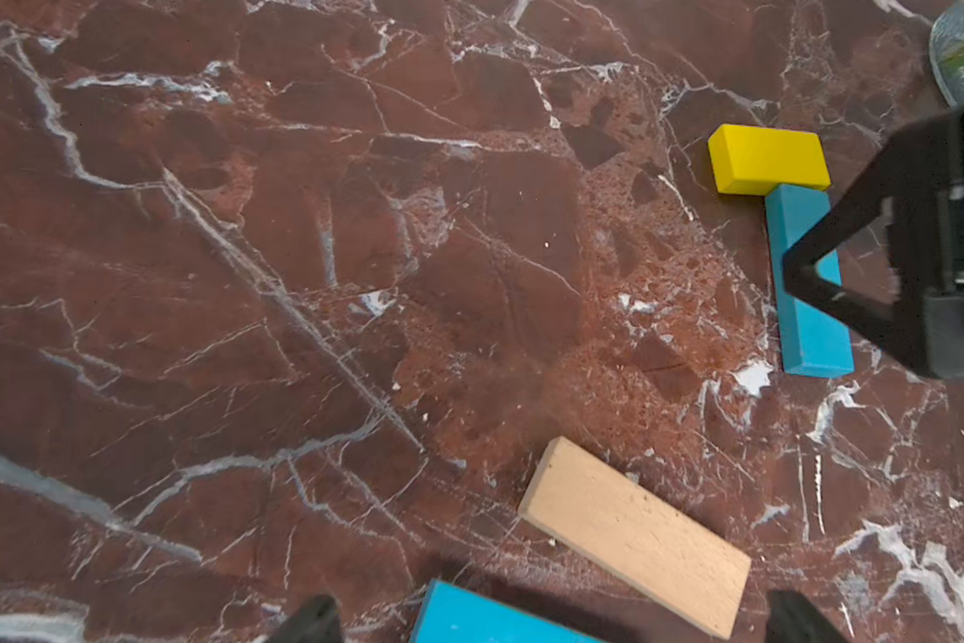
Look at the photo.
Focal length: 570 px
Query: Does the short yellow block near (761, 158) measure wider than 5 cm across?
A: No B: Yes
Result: A
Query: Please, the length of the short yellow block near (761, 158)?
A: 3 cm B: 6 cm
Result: B
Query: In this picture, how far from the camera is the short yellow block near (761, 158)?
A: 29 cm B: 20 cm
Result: A
